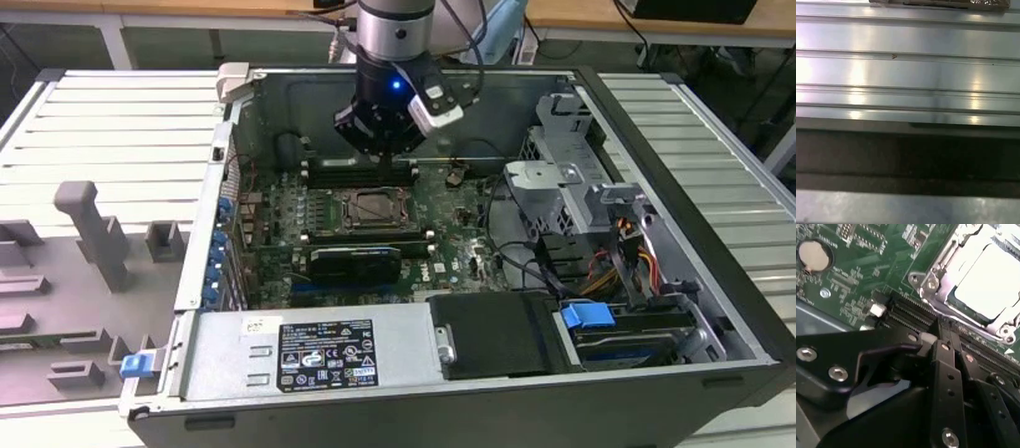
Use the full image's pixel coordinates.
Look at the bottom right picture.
Operator: is the coin battery at <813, 255> over 9.6 millimetres wide
Reply YES or NO.
Robot: YES.
Operator: Report the point-to-point distance between the coin battery at <813, 255> and the silvery cpu cover at <931, 283>. Use mm. Leave out the unit.
Robot: 82
